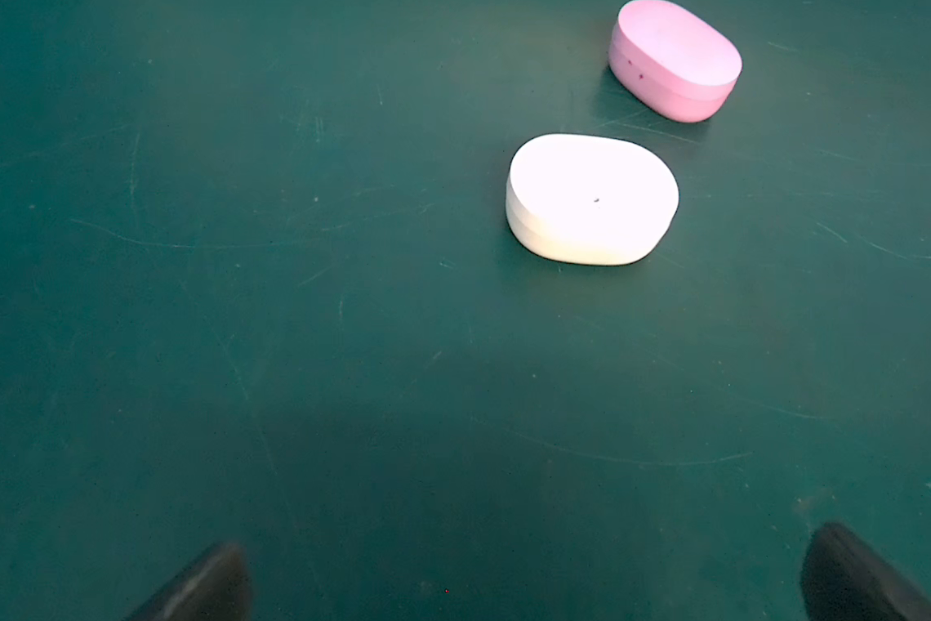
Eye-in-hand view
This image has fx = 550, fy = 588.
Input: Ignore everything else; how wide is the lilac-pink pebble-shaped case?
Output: 5.6 cm.
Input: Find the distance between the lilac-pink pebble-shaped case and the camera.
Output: 23.3 cm.
